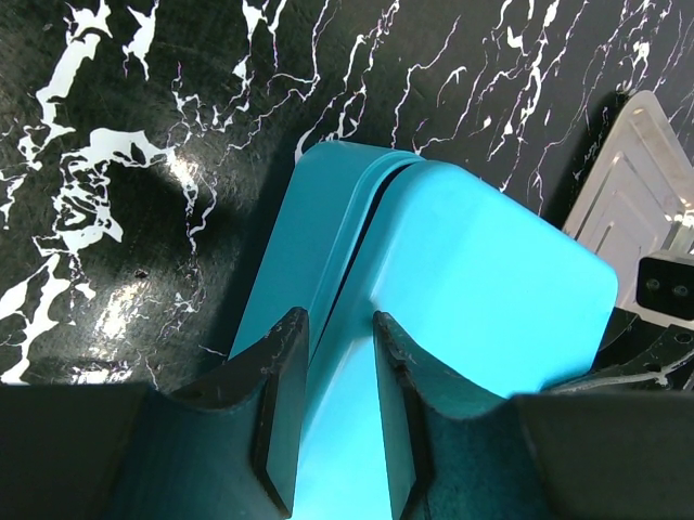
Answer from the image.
In camera coordinates, the surface at column 65, row 433 has a depth of 3.1 cm.
Of the surface at column 434, row 503 and the surface at column 165, row 463, the one sitting further away is the surface at column 434, row 503.
Depth comparison of the surface at column 635, row 346 and the surface at column 279, row 283: the farther is the surface at column 635, row 346.
The nearer to the camera, of the surface at column 94, row 376 and the surface at column 631, row 304, is the surface at column 94, row 376.
